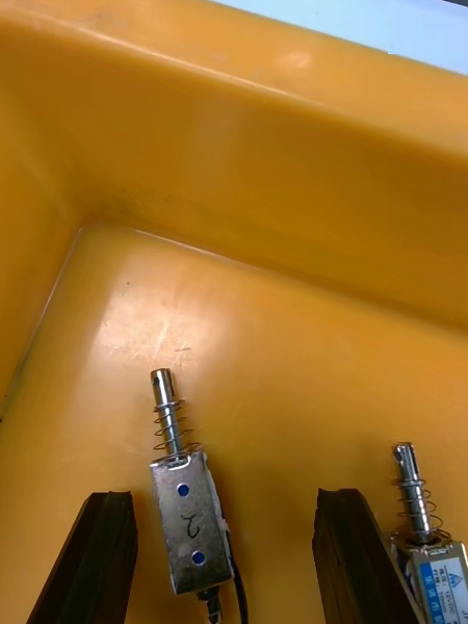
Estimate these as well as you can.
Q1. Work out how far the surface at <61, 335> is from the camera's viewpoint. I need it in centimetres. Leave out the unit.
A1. 12.2

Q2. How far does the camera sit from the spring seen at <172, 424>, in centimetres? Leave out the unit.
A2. 10.9

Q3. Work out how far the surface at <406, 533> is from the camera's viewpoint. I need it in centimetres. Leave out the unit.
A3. 11.1

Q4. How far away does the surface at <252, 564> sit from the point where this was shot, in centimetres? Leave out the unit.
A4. 10.9

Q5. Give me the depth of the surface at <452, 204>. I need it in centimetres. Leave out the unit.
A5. 7.5

